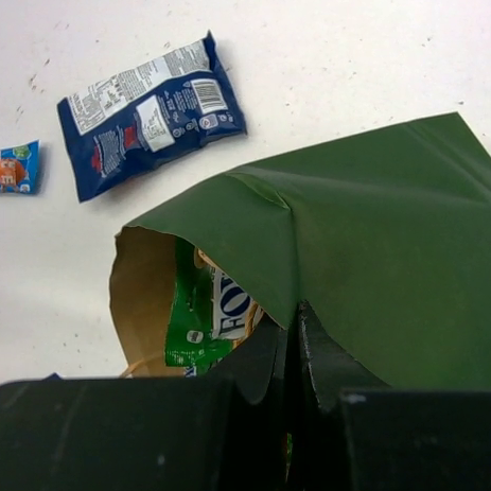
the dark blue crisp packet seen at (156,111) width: 108 millimetres
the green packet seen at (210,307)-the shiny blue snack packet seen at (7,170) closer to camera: The green packet
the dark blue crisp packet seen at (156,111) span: 190 millimetres
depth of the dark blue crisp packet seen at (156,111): 423 millimetres
